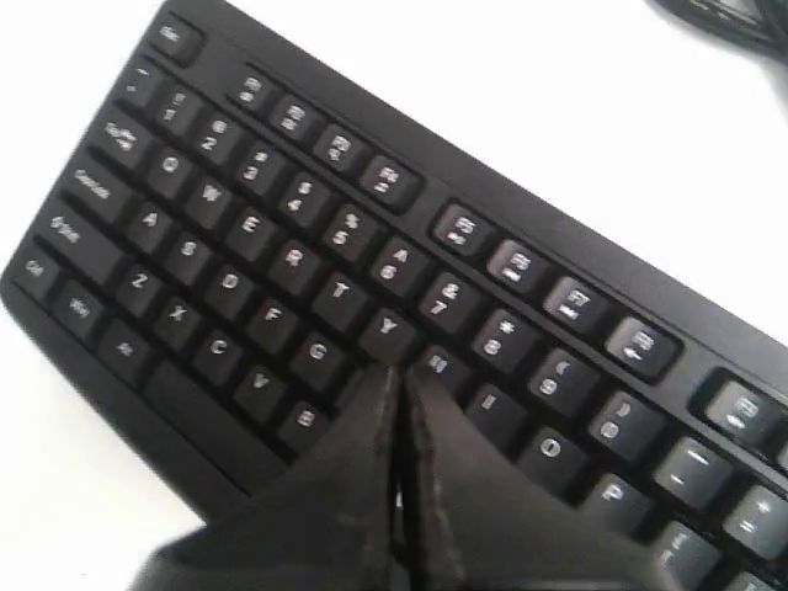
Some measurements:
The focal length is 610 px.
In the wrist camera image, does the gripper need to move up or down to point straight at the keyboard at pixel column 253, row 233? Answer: Up
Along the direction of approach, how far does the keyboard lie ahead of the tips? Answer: 87 mm
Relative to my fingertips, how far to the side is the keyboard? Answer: 46 mm left
